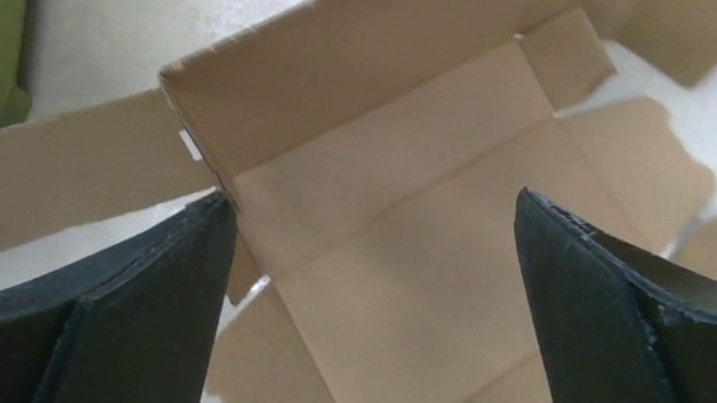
Check whether the box seen at [374, 123] sits less than 2 inches away from the jaw tips. Return a boolean. Answer: False
